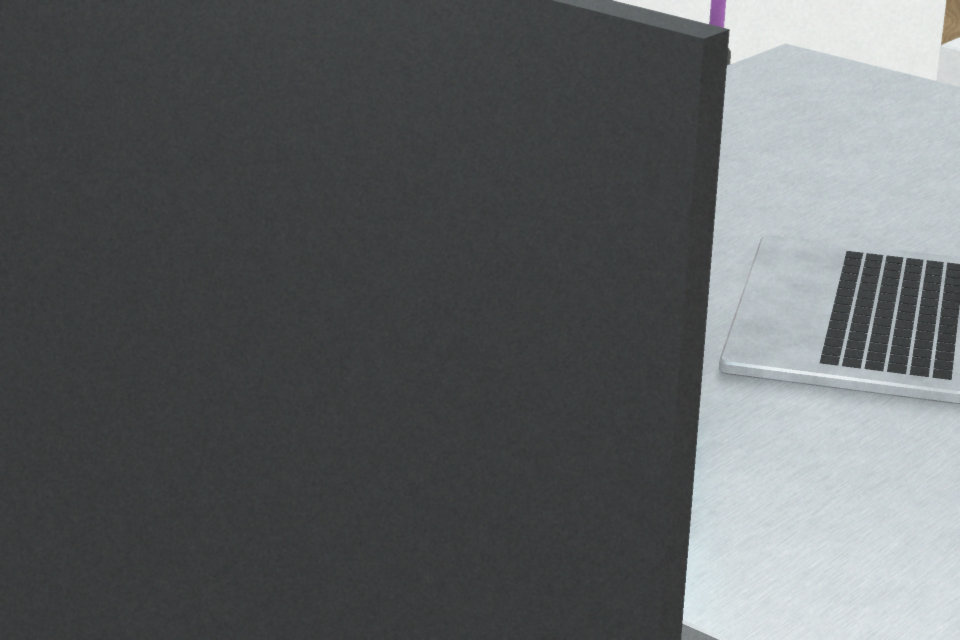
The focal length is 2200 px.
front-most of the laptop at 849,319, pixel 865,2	The laptop at 849,319.
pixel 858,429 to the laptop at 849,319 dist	0.6 ft.
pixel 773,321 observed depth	6.4 ft.
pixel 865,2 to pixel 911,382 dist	14.2 ft.
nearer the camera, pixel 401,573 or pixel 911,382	Pixel 401,573.
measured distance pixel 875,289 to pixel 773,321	0.4 ft.
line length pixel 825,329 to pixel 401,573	2.8 ft.
